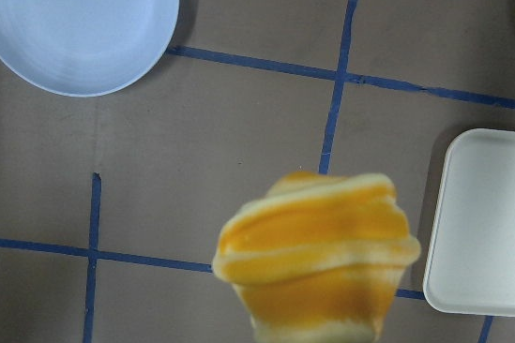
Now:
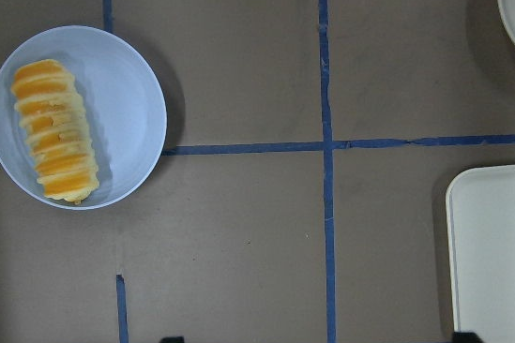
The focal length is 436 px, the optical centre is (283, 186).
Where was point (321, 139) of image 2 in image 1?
[335, 68]
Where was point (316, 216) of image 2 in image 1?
[314, 148]
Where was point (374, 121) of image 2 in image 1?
[394, 60]
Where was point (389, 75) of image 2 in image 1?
[420, 13]
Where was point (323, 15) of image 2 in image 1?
out of view
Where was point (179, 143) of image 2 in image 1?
[185, 43]
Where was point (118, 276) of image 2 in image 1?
[95, 175]
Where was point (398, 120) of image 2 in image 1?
[418, 63]
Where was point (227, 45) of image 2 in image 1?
out of view
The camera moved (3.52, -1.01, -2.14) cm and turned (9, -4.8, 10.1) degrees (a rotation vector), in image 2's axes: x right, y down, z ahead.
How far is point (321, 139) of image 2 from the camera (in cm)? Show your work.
Match in image 1: (335, 68)
Lens distortion: small
With the camera's turn undone = (335, 68) rotated by (-9, 4.8, -10.1) degrees = (355, 128)
Parallax in x = 355 - 321 = 34 px
Pixels from centre = 355 - 283 = 72 px
Depth = (focal length × move right - pixels from centre × move ahead) / parallax = (436 × 3.52 - 72 × (-2.14)) / 34 = (1534.72 - (-154.08)) / 34 = 1688.8 / 34 = 49.7 cm
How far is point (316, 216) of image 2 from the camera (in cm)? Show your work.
Match in image 1: (314, 148)
Lens distortion: small
With the camera's turn undone = (314, 148) rotated by (-9, 4.8, -10.1) degrees = (350, 208)
Parallax in x = 350 - 316 = 34 px
Pixels from centre = 350 - 283 = 67 px
Depth = (focal length × move right - pixels from centre × move ahead) / parallax = (436 × 3.52 - 67 × (-2.14)) / 34 = (1534.72 - (-143.38)) / 34 = 1678.1 / 34 = 49.4 cm
